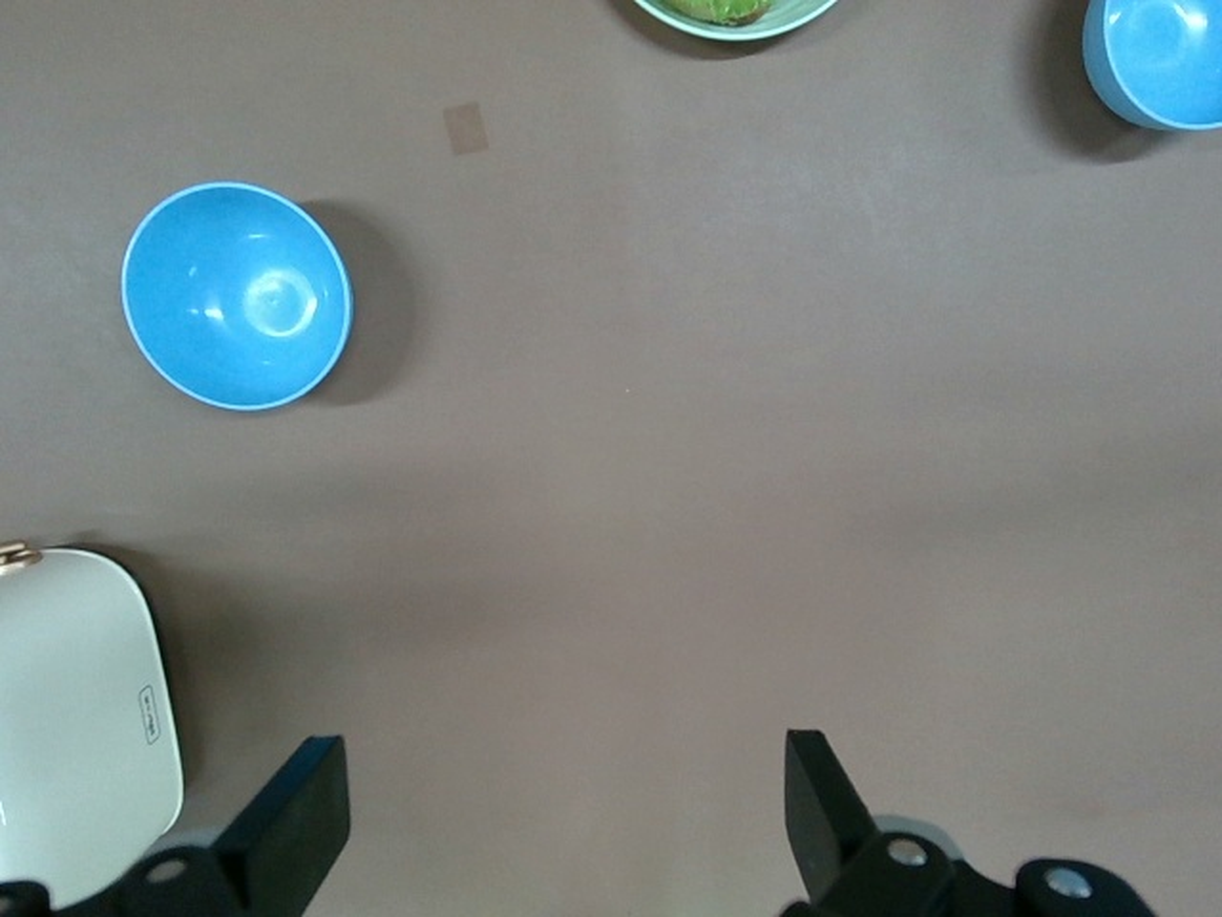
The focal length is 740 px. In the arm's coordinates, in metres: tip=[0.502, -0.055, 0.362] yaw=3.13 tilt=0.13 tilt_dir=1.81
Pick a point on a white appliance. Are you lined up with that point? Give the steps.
White appliance: at (90, 765)
Where the gripper would land: (584, 443)
Error right in the picture ≈ -0.305 m
Error up in the picture ≈ -0.173 m
Picture right, in the arm's axes = (cos(yaw), sin(yaw)) = (cos(3.13), sin(3.13)) = (-1.000, 0.012)
Picture up, in the arm's axes = (-sin(yaw), cos(yaw)) = (-0.012, -1.000)
Move = error right * picture right + error up * picture up = -0.305 * (-1.000, 0.012) + (-0.173) * (-0.012, -1.000) = (0.307, 0.169) m
Target = tip + move = (0.502, -0.055) + (0.307, 0.169) = (0.809, 0.114) m
Distance to move = sqrt(0.307^2 + 0.169^2) = 0.350 m
Lined up (within 0.02 m)? 0.350 >= 0.02, so no
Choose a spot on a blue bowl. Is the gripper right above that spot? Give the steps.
Blue bowl: at (235, 281)
Where the gripper would land: (584, 443)
Error right in the picture ≈ -0.223 m
Error up in the picture ≈ 0.115 m
Picture right, in the arm's axes = (cos(yaw), sin(yaw)) = (cos(3.13), sin(3.13)) = (-1.000, 0.012)
Picture up, in the arm's axes = (-sin(yaw), cos(yaw)) = (-0.012, -1.000)
Move = error right * picture right + error up * picture up = -0.223 * (-1.000, 0.012) + 0.115 * (-0.012, -1.000) = (0.222, -0.118) m
Target = tip + move = (0.502, -0.055) + (0.222, -0.118) = (0.724, -0.173) m
Distance to move = sqrt(0.222^2 + (-0.118)^2) = 0.251 m
Lined up (within 0.02 m)? 0.251 >= 0.02, so no
